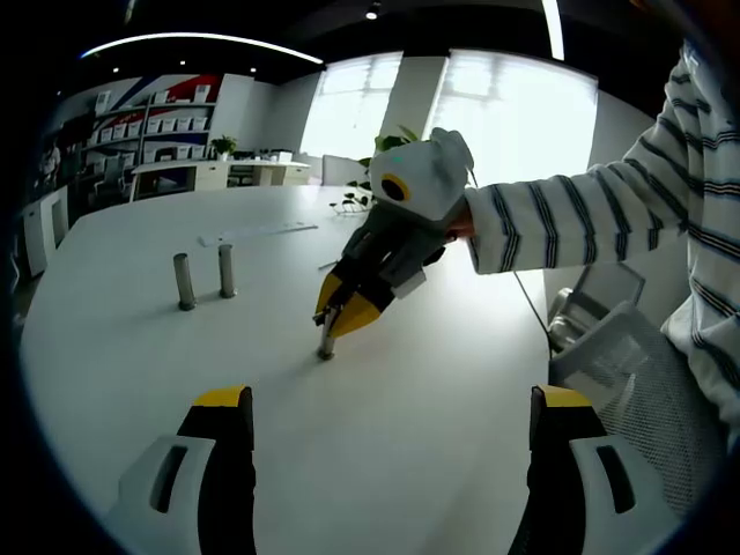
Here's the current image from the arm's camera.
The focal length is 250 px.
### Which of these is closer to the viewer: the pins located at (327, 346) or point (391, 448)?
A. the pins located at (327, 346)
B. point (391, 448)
B.

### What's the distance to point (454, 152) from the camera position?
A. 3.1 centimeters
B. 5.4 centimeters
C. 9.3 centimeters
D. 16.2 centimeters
D.

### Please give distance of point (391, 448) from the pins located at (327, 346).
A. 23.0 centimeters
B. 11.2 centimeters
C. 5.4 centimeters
B.

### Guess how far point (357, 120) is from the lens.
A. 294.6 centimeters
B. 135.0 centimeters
A.

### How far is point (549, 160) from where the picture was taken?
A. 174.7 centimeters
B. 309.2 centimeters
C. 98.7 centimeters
A.

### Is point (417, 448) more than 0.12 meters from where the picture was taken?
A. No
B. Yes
B.

